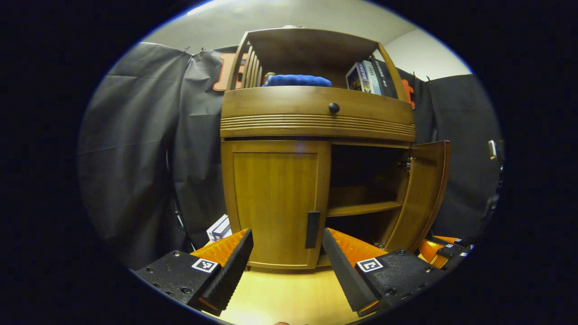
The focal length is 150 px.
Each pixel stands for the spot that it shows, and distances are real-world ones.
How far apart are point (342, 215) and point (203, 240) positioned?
77.2 centimetres

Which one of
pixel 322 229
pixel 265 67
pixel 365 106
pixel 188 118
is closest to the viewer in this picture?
pixel 365 106

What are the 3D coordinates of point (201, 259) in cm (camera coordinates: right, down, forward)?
(-6.0, 7.4, 6.5)

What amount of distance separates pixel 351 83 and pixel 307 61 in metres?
0.286

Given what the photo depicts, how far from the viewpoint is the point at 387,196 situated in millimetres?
434

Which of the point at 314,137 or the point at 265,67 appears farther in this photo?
the point at 265,67

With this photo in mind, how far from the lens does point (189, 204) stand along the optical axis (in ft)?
1.905

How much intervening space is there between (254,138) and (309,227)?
27.7 centimetres

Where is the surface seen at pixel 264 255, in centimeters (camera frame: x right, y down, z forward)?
(-8.0, 33.8, 38.9)

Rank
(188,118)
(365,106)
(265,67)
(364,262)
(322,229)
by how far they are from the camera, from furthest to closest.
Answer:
1. (265,67)
2. (188,118)
3. (322,229)
4. (365,106)
5. (364,262)

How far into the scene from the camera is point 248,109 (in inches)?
12.16

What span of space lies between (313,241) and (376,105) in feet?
1.444

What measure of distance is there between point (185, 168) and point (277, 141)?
0.532 metres

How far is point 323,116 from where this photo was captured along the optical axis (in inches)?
12.08

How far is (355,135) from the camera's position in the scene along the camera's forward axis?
30.6cm

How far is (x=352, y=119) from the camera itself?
0.304 m

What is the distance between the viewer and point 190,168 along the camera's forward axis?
22.74 inches

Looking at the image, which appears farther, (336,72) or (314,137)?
(336,72)

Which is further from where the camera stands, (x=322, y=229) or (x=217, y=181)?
(x=217, y=181)

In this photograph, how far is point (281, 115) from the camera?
0.309 m

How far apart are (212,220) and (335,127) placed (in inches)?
30.23

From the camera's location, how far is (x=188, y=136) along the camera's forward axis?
55.9 centimetres

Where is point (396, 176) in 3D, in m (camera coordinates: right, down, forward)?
(0.358, 0.040, 0.382)
